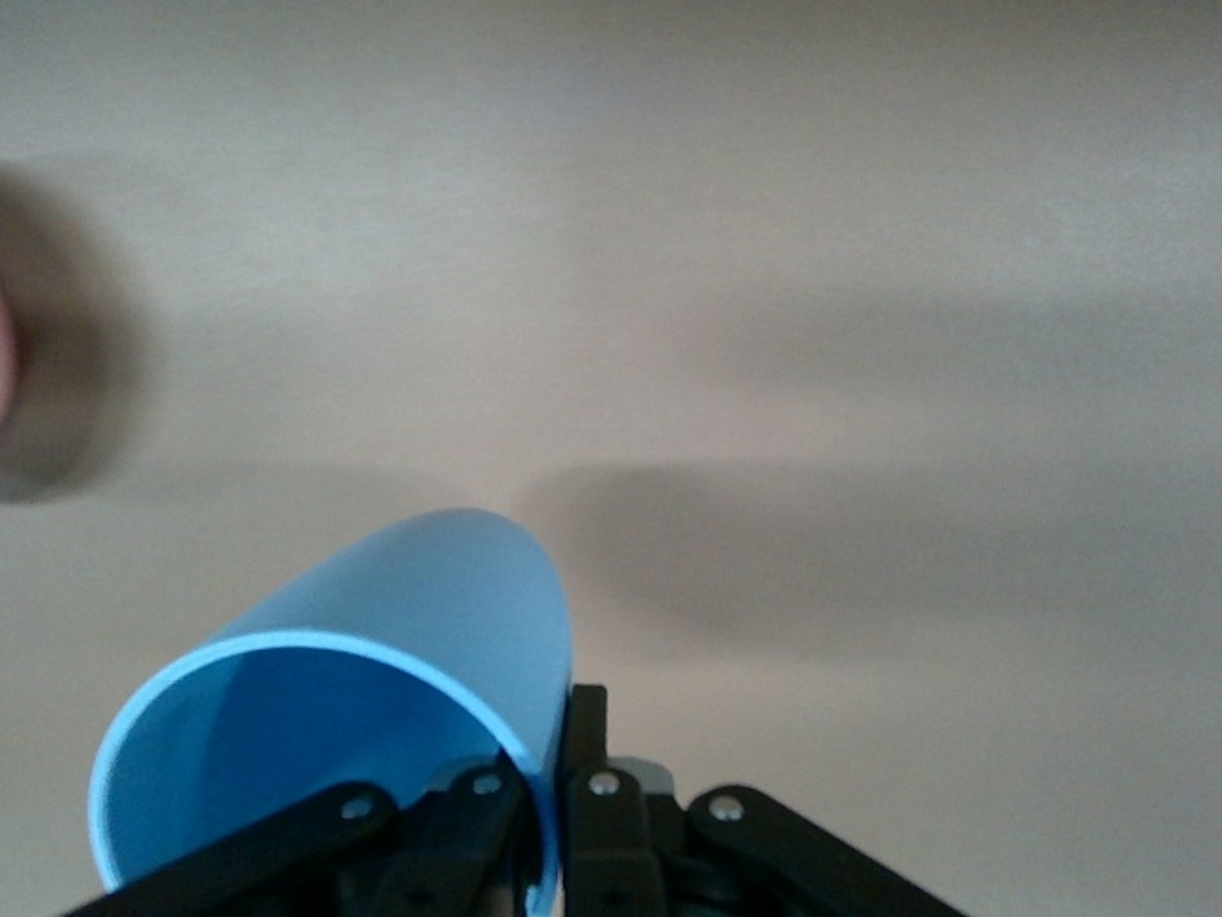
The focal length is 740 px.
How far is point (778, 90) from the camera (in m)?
0.243
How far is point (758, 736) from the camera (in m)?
0.307
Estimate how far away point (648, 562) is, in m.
0.290
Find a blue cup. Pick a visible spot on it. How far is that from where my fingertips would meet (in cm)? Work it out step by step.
Where the fingertips would meet: pixel (567, 730), depth: about 16.4 cm
Blue cup: pixel (409, 660), depth: about 10.8 cm
Forward = object depth - fingertip depth = 10.8 - 16.4 = -5.6 cm
Right of the fingertips: about -1.9 cm
Down from the fingertips: about -3.1 cm
Distance = sqrt(forward^2 + right^2 + down^2) = sqrt((-5.6)^2 + (-1.9)^2 + (-3.1)^2) = 6.7 cm
